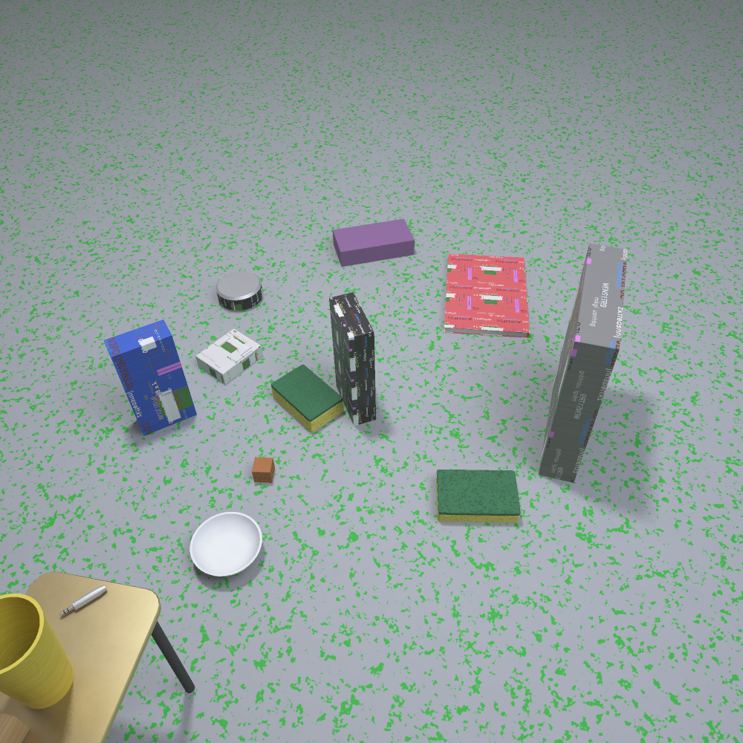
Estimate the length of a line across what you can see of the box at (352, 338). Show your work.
Actual size ≈ 21.0 cm
Opposite edges: (349, 293), (360, 423)
Apparent size = √((360 − 349)² + (423 − 293)²) = 130 px
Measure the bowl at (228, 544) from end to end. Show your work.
Actual size ≈ 9.4 cm
Opposite edges: (190, 544), (261, 544)
Apparent size = 261 − 190 = 71 px
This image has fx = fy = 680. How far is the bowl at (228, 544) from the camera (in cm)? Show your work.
Distance from the camera = focal length × actual size / apparent size = 680 × 9.4 / 71 = 90.0 cm
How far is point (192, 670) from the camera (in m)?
0.822
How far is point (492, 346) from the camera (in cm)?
119.7
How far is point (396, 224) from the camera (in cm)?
139.5
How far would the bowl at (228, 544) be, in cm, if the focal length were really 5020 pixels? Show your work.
Distance from the camera = focal length × actual size / apparent size = 5020 × 9.4 / 71 = 664.6 cm
